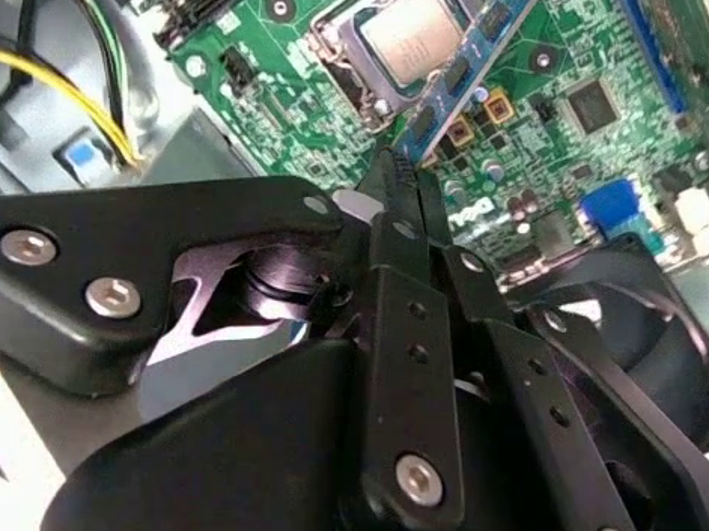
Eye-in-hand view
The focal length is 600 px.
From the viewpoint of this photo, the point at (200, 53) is 23.7 cm away.
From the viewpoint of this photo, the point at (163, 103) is 26.0 cm away.
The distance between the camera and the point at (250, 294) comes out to 11.4 cm.
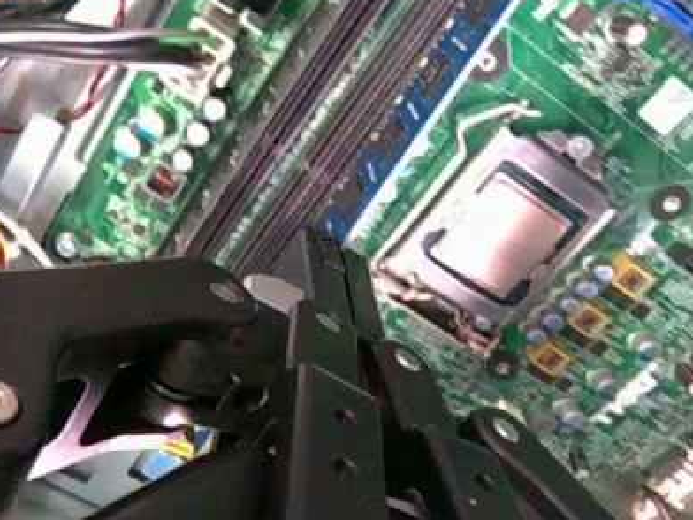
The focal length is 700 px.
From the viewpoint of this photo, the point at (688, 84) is 21.1 cm away.
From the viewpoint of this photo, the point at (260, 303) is 13.1 cm away.
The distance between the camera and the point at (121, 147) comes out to 20.1 cm.
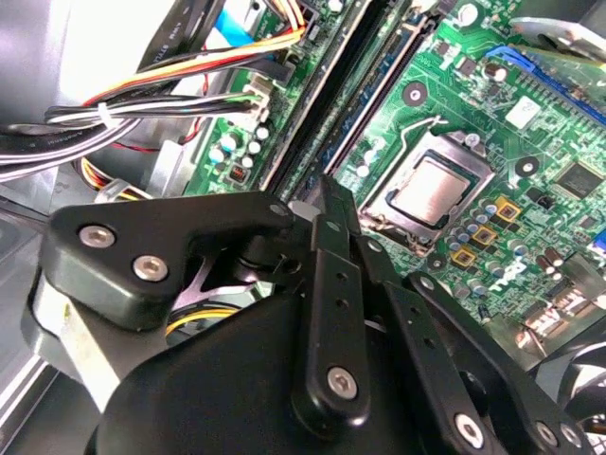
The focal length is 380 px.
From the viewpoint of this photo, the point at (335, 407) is 6.0 cm away.
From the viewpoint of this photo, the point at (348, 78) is 17.9 cm away.
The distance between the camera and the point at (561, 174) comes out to 19.9 cm.
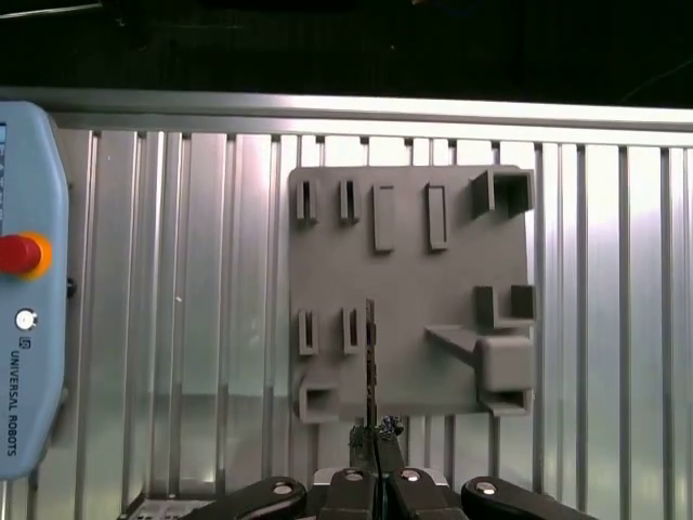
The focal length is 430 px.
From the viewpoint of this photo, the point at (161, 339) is 37.0 cm away.
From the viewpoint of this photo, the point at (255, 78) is 114.9 cm away.
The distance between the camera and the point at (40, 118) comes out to 33.5 cm.
